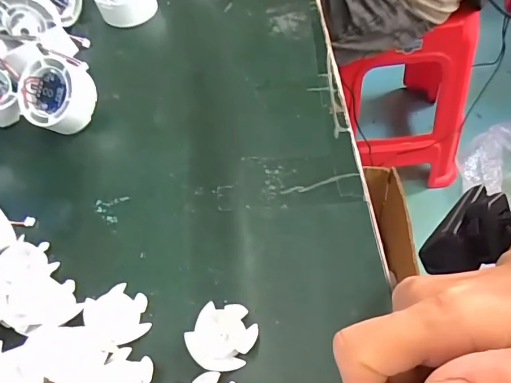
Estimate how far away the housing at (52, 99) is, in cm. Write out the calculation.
Edges: (57, 55), (57, 133)
Real span ≈ 6.3 cm
Span in pixels = 133 − 55 = 78 px
Focal length ≈ 430 px
Depth = focal length × real span ÷ span in pixels = 430 × 6.3 ÷ 78 = 34.7 cm
